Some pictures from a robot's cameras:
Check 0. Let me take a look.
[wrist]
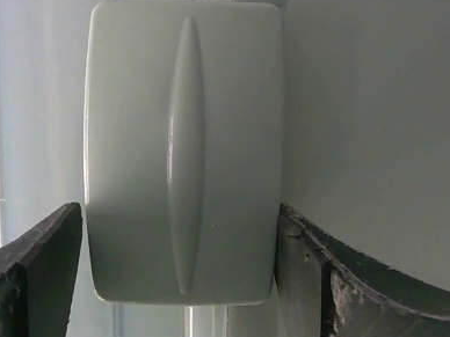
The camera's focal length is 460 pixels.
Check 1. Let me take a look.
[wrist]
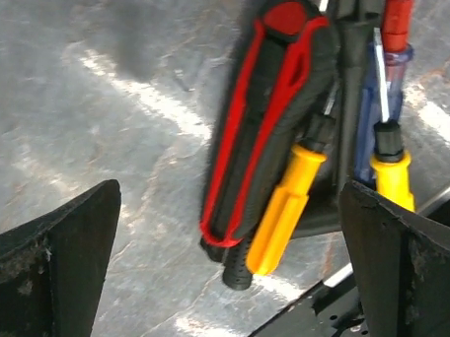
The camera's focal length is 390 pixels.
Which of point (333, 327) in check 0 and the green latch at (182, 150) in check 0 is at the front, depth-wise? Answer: point (333, 327) in check 0
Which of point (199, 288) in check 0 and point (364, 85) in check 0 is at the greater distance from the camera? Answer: point (364, 85) in check 0
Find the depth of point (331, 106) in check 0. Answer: approximately 0.162 m
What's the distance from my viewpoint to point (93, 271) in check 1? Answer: approximately 0.125 m
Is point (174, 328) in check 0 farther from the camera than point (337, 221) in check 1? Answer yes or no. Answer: no
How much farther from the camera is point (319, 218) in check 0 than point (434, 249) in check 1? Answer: 0.085 m
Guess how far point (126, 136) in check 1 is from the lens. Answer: approximately 0.207 m
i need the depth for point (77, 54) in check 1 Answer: approximately 0.179 m
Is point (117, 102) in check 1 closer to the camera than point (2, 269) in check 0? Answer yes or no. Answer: no
